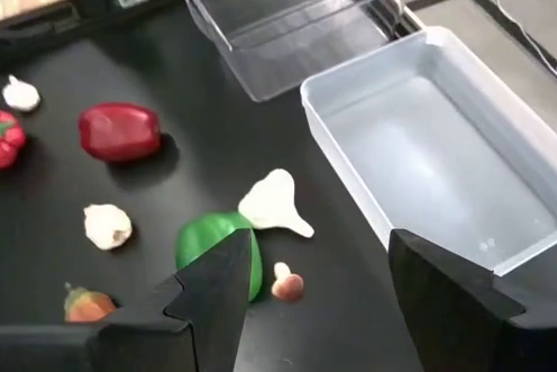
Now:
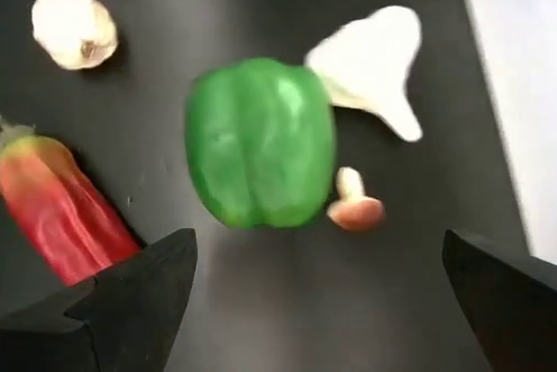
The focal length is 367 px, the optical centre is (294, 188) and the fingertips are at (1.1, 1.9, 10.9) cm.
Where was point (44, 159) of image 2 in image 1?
[96, 303]
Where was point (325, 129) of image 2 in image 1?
[250, 242]
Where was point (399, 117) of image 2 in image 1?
[298, 225]
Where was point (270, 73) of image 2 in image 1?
[214, 219]
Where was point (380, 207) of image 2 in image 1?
[299, 278]
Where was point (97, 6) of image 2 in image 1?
[119, 211]
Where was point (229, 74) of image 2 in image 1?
[194, 224]
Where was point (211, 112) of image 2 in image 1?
[188, 246]
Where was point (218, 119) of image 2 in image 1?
[192, 248]
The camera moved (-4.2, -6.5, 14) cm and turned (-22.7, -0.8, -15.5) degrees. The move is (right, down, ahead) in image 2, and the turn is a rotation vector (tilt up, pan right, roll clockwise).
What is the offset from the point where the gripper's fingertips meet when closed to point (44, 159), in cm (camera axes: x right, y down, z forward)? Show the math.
Match in image 1: (96, 303)
Lens distortion: small
With the camera's turn undone = (96, 303) rotated by (22.7, 0.8, 15.5) degrees = (102, 101)
Disparity in x = 102 - 44 = 58 px
Pixels from centre = 102 - 294 = -192 px
Depth = (focal length · move right - pixels from centre · move ahead) / disparity = (367 · (-4.2) - (-192) · 14) / 58 = (-1541.4 - (-2688)) / 58 = 1146.6 / 58 = 19.8 cm
Right of the camera ≈ -13.7 cm
Down from the camera ≈ -1.6 cm
From the fingertips = (right, down, depth) - fingertips = (-13.7, -1.6, 19.8) - (1.1, 1.9, 10.9) = (-14.8, -3.5, 8.9) cm
Between the fingers? no
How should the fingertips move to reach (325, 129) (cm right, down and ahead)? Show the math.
Match in image 1: (250, 242)
Lens distortion: small
With the camera's turn undone = (250, 242) rotated by (22.7, 0.8, 15.5) degrees = (261, 82)
Disparity in x = 261 - 325 = -64 px
Pixels from centre = 261 - 294 = -33 px
Depth = (focal length · move right - pixels from centre · move ahead) / disparity = (367 · (-4.2) - (-33) · 14) / (-64) = (-1541.4 - (-462)) / (-64) = -1079.4 / (-64) = 16.9 cm
Right of the camera = (x - centre x) · depth / focal length = (325 - 294) · 16.9 / 367 = 1.4 cm
Down from the camera = (y - centre y) · depth / focal length = (129 - 188) · 16.9 / 367 = -2.7 cm
From the fingertips = (right, down, depth) - fingertips = (1.4, -2.7, 16.9) - (1.1, 1.9, 10.9) = (0.3, -4.6, 6.0) cm
Between the fingers? no
